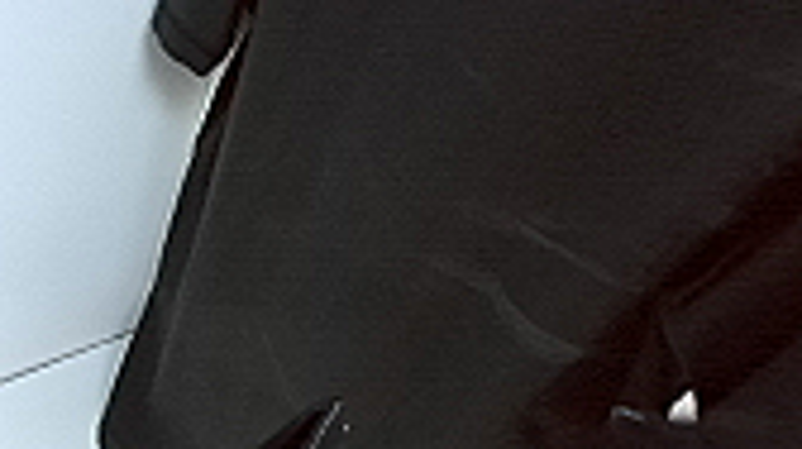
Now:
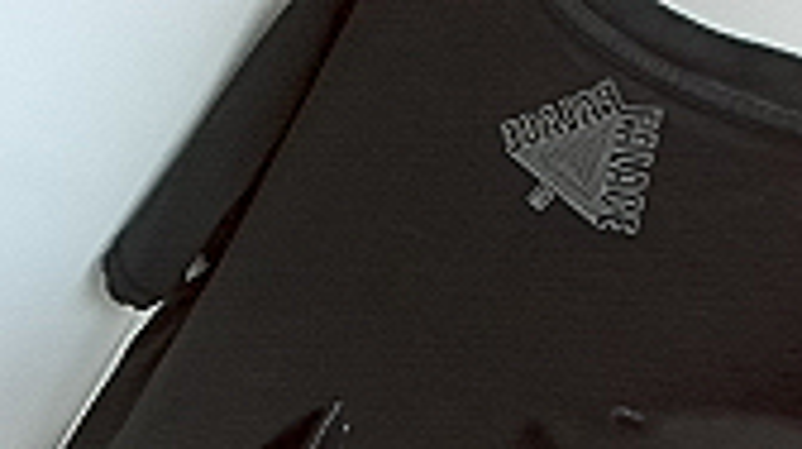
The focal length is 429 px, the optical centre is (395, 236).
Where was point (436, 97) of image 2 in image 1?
out of view
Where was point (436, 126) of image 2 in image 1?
out of view
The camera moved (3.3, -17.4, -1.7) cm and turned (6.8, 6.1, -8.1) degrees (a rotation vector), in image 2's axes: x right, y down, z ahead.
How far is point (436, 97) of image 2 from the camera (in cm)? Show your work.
Same point in image 1: out of view, so can't triangulate
Depth ≈ 23.4 cm
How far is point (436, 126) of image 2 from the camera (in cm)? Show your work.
Same point in image 1: out of view, so can't triangulate
Depth ≈ 23.3 cm
